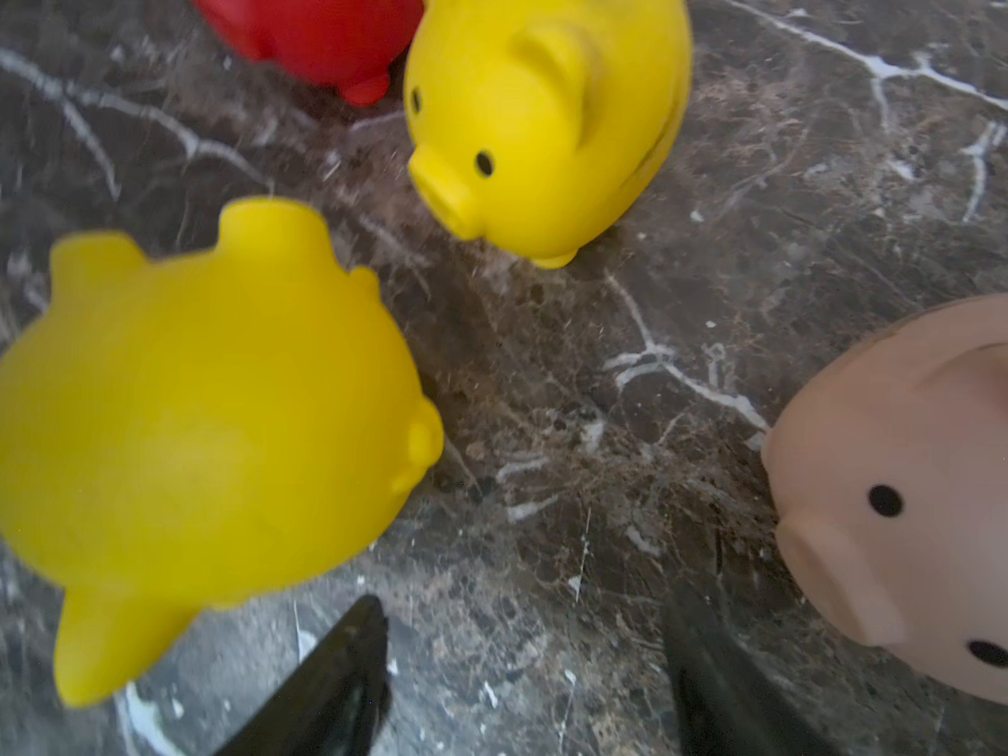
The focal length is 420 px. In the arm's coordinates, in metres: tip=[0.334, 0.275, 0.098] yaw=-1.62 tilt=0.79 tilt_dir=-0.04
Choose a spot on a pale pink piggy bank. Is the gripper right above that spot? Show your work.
Pale pink piggy bank: pixel (947, 452)
Where the gripper would land: (526, 578)
Gap right in the picture ≈ 0.102 m
Gap up in the picture ≈ 0.035 m
Picture right, in the arm's axes = (cos(yaw), sin(yaw)) = (cos(-1.62), sin(-1.62)) = (-0.049, -0.999)
Picture up, in the arm's axes = (-sin(yaw), cos(yaw)) = (0.999, -0.049)
Move = gap right × picture right + gap up × picture up = 0.102 × (-0.049, -0.999) + 0.035 × (0.999, -0.049) = (0.030, -0.104) m
Goal = tip + move = (0.334, 0.275) + (0.030, -0.104) = (0.364, 0.171) m
Length of the move = √(0.030² + (-0.104)²) = 0.108 m
Lined up (within 0.02 m)? 0.108 ≥ 0.02, so no
